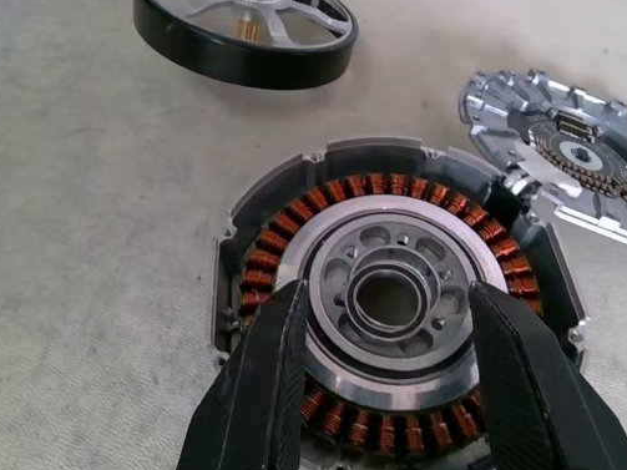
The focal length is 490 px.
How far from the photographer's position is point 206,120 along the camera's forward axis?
18.3cm

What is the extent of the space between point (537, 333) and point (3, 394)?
131 millimetres

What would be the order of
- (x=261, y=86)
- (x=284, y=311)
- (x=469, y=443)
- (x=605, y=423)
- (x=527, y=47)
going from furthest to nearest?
(x=527, y=47) → (x=261, y=86) → (x=469, y=443) → (x=284, y=311) → (x=605, y=423)

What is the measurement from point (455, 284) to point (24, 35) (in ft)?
0.656

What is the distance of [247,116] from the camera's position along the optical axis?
0.607ft

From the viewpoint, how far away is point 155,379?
13.4cm

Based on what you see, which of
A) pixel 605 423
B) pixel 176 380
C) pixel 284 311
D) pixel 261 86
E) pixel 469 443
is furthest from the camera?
pixel 261 86

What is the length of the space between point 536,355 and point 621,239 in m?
0.081

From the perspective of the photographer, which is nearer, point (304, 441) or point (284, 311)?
point (284, 311)

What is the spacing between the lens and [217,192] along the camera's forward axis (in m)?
0.166

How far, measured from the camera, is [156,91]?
190 mm

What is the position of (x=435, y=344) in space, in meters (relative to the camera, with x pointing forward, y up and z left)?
(0.116, -0.026, -0.029)

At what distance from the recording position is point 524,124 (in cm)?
17.1

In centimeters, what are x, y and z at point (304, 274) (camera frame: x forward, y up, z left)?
(12.6, -1.0, 0.2)

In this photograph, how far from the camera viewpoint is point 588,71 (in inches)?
8.30

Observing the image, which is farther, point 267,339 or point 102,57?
point 102,57

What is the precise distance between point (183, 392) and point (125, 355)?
0.020 metres

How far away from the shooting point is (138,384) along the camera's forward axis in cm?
13.3

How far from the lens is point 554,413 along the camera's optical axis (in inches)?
2.43

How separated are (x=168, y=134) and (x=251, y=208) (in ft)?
0.207

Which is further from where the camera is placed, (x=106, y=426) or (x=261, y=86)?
(x=261, y=86)

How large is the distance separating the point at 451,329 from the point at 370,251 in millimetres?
28

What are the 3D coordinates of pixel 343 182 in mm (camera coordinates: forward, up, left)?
(147, 16, -9)
